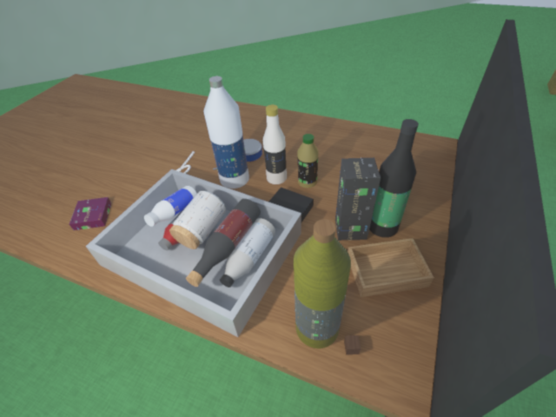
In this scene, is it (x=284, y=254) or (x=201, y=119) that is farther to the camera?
(x=201, y=119)

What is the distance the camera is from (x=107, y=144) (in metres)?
1.181

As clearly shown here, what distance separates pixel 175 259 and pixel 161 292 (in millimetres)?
108

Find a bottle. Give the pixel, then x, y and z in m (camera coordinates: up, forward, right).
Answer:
(307,162), at (0.123, 0.908, 0.081)

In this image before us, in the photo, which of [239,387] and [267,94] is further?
[267,94]

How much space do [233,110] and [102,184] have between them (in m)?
0.502

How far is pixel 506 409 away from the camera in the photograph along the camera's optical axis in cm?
108.5

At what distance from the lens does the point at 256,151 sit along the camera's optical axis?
3.456ft

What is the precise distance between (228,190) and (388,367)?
0.536 metres

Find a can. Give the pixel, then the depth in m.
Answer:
(253, 149), 1.057 m

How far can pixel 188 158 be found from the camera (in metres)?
1.090

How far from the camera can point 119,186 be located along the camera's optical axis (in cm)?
102.2

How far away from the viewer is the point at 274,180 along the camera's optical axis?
3.220 feet

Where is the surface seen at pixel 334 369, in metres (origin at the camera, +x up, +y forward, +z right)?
(-0.300, 0.628, 0.104)

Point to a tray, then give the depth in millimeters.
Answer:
(389,268), 771 millimeters

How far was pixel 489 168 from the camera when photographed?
62.6cm

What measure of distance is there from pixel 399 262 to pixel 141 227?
655mm

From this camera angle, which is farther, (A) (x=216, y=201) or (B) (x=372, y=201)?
(A) (x=216, y=201)

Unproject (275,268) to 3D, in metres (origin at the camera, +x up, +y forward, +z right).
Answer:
(-0.134, 0.760, -0.005)

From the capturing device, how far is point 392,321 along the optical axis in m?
0.687
